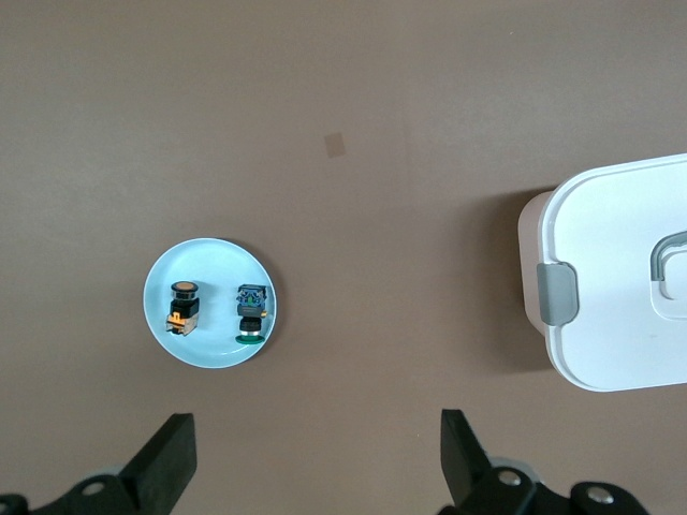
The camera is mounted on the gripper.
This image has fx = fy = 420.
How far must the end effector travel sideways and vertically to aim directly at the box at pixel (623, 279)? 28.9 centimeters to the right / 2.2 centimeters up
In this image, how far are the gripper's fingertips from the orange switch at pixel (181, 307)? 44.0 centimeters
Is the box at pixel (623, 279) still farther away than 40 centimeters along the line the tool tip is pointing? nope
